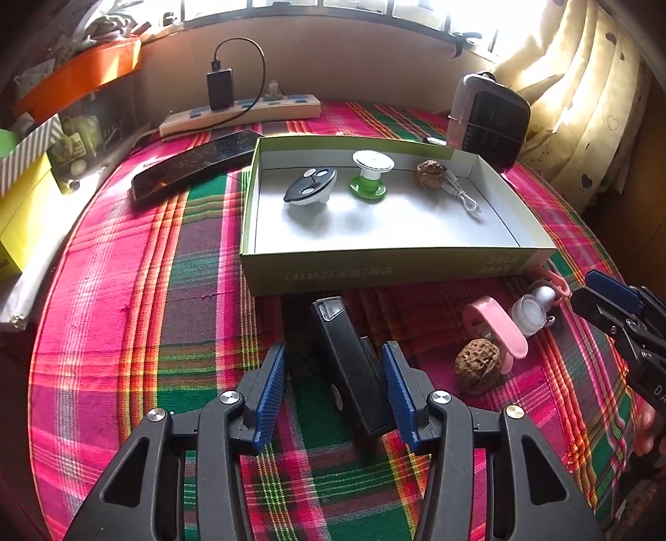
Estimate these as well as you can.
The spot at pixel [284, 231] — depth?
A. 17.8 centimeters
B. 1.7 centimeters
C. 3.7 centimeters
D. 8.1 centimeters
A

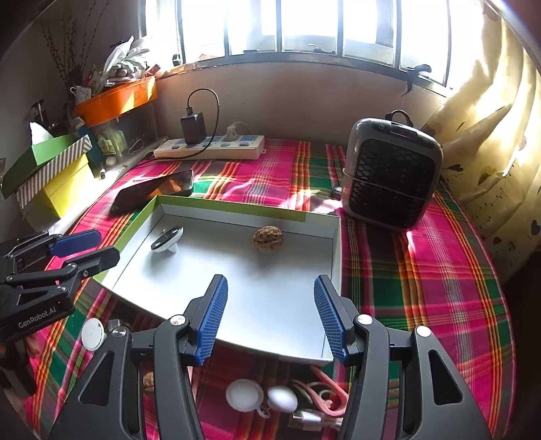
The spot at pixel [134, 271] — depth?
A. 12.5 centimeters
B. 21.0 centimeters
B

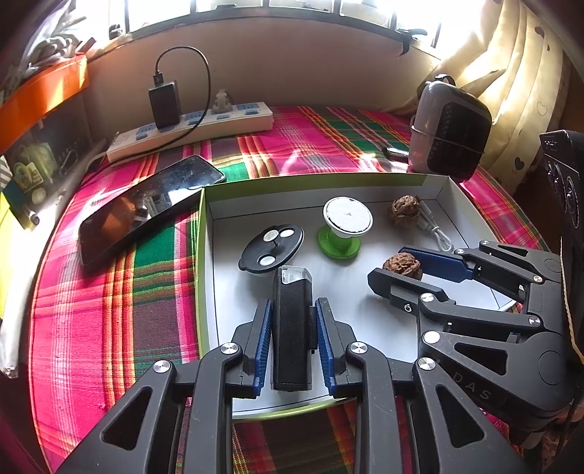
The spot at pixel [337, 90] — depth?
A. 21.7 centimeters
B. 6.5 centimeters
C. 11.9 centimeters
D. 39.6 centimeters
D

